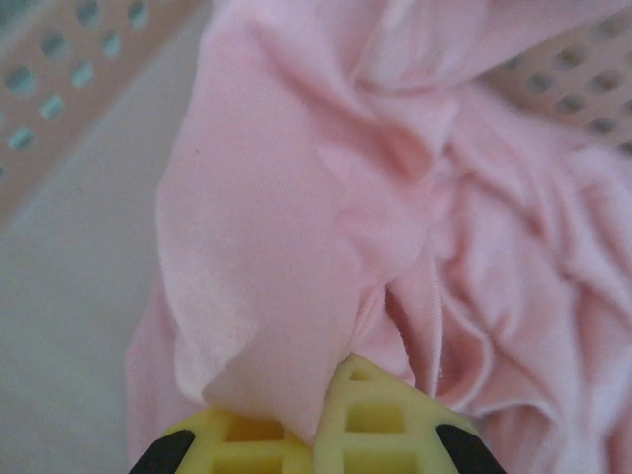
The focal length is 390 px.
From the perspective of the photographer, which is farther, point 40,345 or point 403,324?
point 40,345

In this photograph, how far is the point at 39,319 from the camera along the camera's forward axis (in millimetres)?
136

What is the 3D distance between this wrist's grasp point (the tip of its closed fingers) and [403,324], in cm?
3.5

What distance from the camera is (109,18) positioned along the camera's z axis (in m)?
0.130

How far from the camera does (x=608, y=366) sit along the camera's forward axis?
139 millimetres

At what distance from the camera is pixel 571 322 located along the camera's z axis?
14.1 cm

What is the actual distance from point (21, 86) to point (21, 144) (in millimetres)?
21

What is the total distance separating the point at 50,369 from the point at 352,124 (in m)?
0.132

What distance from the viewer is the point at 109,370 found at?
0.136 m

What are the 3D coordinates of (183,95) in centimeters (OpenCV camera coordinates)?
(-5.0, -5.5, 14.9)

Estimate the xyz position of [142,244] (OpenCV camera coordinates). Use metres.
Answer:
(-0.061, 0.002, 0.141)

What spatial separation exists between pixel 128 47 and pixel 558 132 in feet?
0.539

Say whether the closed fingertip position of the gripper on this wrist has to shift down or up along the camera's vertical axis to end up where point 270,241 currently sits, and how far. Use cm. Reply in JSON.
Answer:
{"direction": "up", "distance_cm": 3.4}

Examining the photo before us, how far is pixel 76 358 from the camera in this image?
0.136m

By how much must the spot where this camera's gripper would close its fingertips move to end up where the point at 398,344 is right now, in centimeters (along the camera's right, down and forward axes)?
(2.4, -0.5, 1.6)

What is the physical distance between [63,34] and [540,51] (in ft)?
0.518

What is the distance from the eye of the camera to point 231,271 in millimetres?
75

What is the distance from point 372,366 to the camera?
3.33 inches

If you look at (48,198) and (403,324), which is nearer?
(403,324)

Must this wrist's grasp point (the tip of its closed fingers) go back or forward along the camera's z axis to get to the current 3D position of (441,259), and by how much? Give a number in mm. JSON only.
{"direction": "forward", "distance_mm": 48}

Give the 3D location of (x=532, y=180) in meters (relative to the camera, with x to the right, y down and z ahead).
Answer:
(0.080, -0.021, 0.140)

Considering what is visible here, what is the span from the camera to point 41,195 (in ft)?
0.457

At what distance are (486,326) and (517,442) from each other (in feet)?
0.137

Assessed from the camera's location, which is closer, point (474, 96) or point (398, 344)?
point (398, 344)

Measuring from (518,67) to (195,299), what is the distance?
0.143 m
